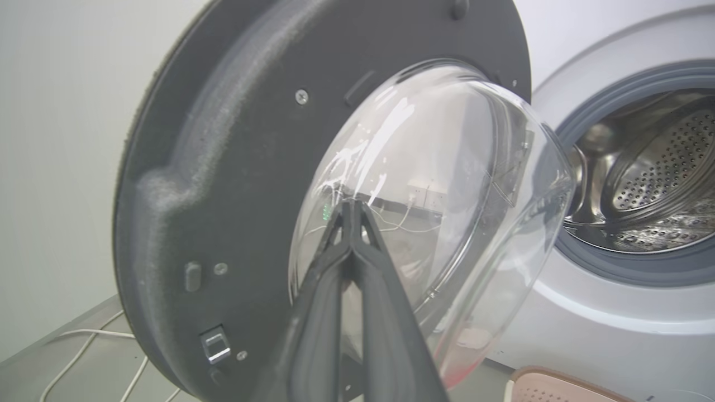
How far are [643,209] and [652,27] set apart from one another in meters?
0.593

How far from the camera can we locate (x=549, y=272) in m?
0.502

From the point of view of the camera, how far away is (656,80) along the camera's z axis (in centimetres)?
33.9

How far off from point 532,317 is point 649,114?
1.868 ft

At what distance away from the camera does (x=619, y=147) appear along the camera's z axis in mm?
674

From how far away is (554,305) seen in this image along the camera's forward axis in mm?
499

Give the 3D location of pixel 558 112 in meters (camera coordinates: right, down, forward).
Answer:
(0.306, -0.125, 0.407)

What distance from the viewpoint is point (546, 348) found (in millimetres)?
540

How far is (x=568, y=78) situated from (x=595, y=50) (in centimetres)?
4.4

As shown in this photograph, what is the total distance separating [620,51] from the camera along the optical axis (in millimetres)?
347

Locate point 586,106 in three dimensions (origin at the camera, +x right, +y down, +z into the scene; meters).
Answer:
(0.336, -0.129, 0.389)

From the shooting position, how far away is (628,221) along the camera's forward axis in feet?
2.326

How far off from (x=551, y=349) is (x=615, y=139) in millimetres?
542

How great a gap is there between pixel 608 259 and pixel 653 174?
0.417m

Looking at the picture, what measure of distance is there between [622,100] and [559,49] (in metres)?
0.114

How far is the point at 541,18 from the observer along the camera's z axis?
14.23 inches

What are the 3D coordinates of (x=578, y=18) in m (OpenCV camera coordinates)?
(0.292, -0.233, 0.344)

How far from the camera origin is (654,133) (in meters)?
0.630
